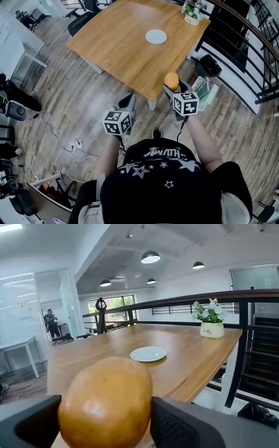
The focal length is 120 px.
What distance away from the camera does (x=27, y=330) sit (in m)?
2.25

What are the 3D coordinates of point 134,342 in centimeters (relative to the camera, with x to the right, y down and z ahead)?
(-3.1, 4.2, 74.8)

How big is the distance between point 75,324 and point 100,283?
9.107 feet

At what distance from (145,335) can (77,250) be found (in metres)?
3.12

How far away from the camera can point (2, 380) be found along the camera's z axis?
1542 millimetres

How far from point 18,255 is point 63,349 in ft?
10.87

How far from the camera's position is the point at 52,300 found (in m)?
3.05

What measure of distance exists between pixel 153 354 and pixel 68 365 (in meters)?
0.40

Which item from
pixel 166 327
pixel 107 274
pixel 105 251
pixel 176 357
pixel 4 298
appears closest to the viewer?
pixel 176 357

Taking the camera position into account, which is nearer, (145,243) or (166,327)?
(166,327)

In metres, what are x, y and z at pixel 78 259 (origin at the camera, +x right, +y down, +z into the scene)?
(-1.450, -1.980, 2.549)

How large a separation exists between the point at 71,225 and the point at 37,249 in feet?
3.68

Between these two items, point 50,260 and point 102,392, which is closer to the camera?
point 102,392

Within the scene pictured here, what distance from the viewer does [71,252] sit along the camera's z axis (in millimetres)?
2631

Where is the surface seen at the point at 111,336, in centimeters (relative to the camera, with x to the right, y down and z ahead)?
(-22.6, 0.3, 97.8)

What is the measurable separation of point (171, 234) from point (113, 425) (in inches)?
199.56

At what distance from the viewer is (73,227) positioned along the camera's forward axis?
89.38 inches

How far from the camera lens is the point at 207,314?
61.3cm

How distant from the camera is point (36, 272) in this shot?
2.18m

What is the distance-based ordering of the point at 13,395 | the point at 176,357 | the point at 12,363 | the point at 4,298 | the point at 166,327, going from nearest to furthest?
the point at 176,357, the point at 166,327, the point at 13,395, the point at 4,298, the point at 12,363

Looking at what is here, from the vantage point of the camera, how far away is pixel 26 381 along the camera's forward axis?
64.26 inches

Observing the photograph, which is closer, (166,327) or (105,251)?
(166,327)

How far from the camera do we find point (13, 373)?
1.88 meters
